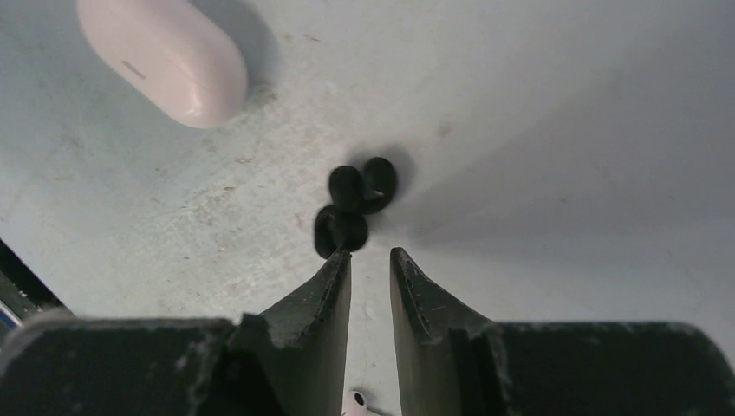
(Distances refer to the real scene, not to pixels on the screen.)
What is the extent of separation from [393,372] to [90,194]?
0.648 ft

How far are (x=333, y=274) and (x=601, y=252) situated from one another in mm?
94

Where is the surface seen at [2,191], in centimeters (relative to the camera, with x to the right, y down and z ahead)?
(-24.0, -1.1, 24.1)

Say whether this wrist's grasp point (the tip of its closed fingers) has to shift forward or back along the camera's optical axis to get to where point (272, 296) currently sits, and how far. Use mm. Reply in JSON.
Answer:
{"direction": "forward", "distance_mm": 50}

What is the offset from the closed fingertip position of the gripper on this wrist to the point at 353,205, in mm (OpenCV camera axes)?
(-6, -19, -7)

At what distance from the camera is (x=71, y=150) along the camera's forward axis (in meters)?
0.200

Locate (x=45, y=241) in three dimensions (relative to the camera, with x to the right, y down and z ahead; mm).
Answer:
(-223, 22, 252)

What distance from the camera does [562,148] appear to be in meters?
0.119

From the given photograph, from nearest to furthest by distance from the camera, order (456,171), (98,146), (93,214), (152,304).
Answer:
(456,171)
(98,146)
(93,214)
(152,304)

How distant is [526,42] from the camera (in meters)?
0.109

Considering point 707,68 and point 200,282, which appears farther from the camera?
point 200,282

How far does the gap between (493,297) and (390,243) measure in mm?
48

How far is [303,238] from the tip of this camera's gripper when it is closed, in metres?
0.039

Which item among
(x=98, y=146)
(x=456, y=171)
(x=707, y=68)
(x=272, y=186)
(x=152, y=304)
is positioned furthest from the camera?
(x=152, y=304)

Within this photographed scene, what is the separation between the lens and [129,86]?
0.166 m

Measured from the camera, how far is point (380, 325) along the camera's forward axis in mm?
182

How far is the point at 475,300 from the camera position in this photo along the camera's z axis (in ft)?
0.515

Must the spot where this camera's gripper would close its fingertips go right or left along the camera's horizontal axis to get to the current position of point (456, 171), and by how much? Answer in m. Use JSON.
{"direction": "right", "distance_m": 0.032}

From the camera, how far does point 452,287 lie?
0.517 ft

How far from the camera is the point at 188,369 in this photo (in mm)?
33

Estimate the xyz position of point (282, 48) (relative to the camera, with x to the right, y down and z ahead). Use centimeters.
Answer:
(-3.2, -5.8, 13.5)

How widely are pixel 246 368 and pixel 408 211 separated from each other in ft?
0.352

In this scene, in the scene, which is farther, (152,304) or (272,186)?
(152,304)

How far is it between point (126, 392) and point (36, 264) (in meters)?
0.331

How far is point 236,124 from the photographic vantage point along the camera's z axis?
6.15 inches

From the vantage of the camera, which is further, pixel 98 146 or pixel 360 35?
pixel 98 146
